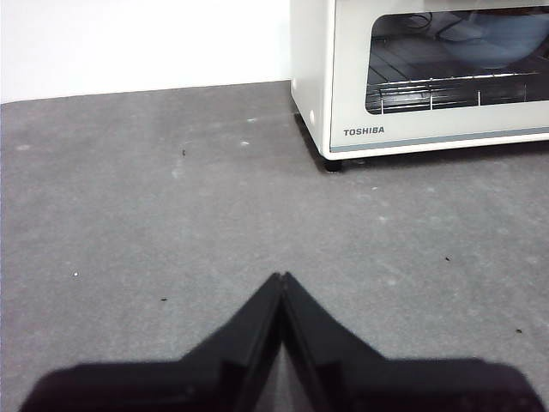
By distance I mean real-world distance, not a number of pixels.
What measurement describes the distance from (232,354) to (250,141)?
1.413ft

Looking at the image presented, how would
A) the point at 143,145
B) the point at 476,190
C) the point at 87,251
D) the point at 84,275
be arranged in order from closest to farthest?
the point at 84,275
the point at 87,251
the point at 476,190
the point at 143,145

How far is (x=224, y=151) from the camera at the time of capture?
47.4cm

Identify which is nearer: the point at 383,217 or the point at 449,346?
the point at 449,346

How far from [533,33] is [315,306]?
15.34 inches

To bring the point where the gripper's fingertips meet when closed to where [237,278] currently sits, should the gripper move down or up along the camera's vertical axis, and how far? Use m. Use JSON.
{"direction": "down", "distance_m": 0.025}

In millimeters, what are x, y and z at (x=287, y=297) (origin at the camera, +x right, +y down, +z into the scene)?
(2, 25, 109)

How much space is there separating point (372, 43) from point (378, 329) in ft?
0.779

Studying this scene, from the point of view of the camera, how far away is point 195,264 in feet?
1.018

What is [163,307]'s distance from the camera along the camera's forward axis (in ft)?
0.902

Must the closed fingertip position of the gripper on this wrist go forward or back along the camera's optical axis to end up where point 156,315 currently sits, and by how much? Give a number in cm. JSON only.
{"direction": "forward", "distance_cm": 14.7}

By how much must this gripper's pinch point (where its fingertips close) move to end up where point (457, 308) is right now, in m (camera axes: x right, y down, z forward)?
(0.119, 0.040, 0.142)

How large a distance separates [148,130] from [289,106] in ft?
0.681

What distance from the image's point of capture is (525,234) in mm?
326

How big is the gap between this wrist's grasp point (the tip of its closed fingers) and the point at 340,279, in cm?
17.6

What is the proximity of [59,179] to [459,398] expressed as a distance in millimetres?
465

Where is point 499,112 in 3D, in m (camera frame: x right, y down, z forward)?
(0.220, -0.095, 0.395)

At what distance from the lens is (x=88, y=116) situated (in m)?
0.583

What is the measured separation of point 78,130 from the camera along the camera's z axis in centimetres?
54.3

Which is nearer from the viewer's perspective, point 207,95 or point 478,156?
point 478,156

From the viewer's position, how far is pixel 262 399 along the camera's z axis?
0.093 m

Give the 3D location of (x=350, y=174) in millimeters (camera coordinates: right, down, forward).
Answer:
(75, -34, 418)

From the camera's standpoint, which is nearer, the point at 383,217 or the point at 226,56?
the point at 383,217

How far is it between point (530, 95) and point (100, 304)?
43.6cm

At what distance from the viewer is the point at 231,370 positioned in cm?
6.2

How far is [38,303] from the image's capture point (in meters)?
0.283

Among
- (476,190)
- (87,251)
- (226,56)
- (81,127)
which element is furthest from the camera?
(226,56)
